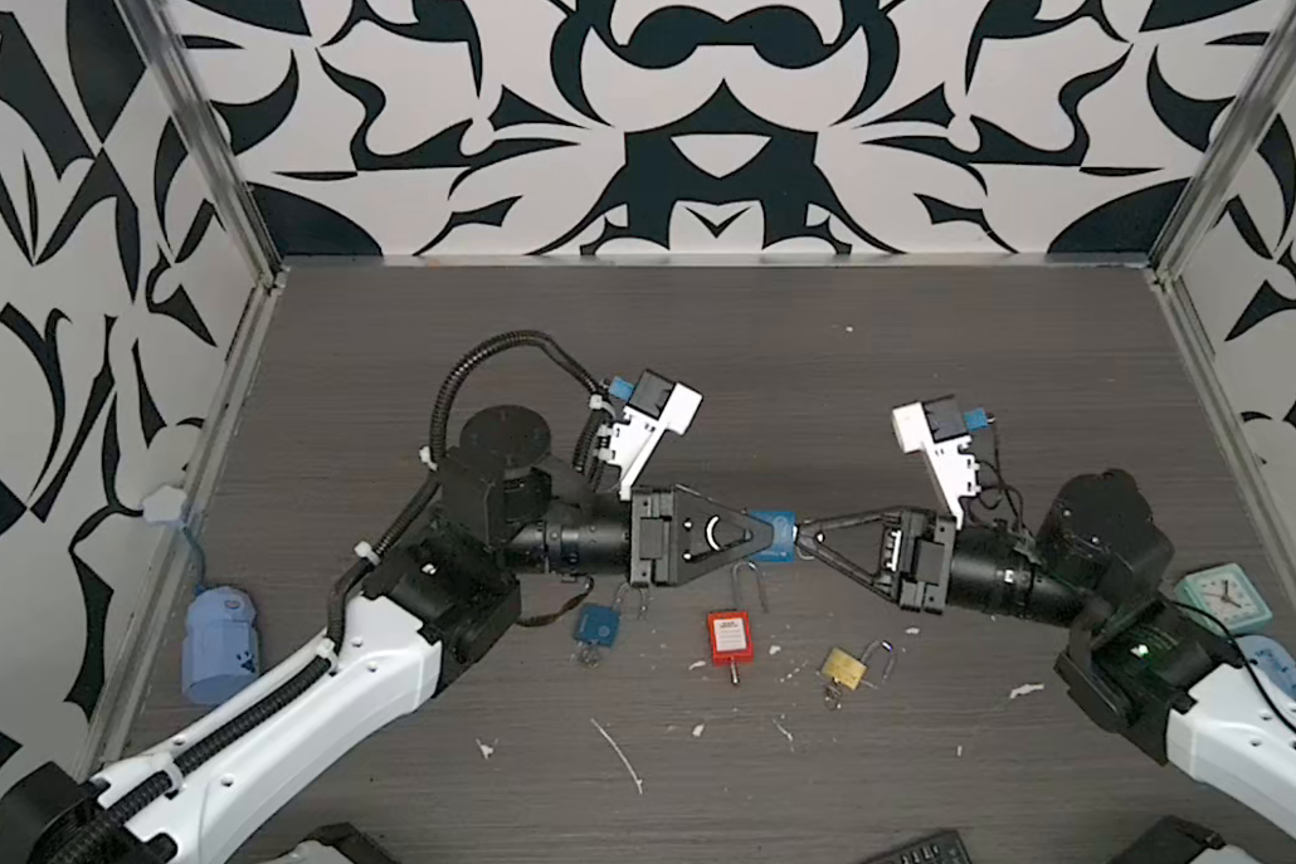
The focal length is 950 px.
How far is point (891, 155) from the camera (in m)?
1.17
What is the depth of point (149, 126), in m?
1.04
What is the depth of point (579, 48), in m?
1.06
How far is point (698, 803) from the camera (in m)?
0.83
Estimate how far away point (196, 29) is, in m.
1.02
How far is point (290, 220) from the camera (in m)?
1.24
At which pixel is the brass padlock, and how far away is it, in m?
(848, 669), 0.898 m
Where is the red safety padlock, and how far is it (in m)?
(730, 635), 0.898 m
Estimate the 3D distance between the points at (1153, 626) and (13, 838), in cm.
62.4
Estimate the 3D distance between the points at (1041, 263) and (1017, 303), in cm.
7.3
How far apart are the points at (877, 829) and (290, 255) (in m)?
0.99
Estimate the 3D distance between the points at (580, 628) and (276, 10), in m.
0.72
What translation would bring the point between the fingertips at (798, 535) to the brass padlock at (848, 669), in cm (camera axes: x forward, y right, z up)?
22.0, 7.6, -16.6
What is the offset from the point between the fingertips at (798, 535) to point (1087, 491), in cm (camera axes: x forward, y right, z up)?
-9.2, 16.6, 4.4
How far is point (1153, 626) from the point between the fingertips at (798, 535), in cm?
23.2
